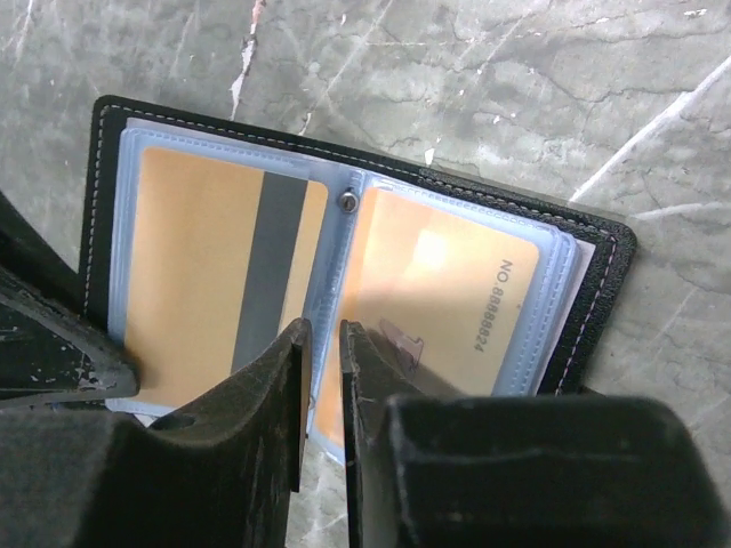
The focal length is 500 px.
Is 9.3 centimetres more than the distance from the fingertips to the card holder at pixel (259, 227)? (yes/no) Yes
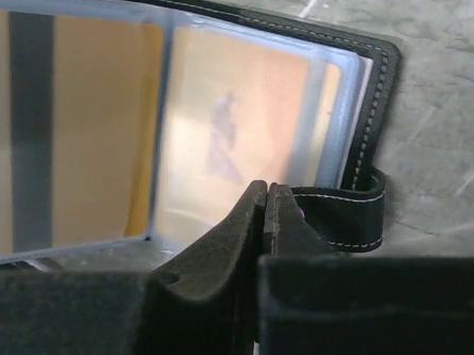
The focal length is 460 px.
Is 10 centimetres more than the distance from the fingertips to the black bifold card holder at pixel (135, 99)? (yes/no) Yes
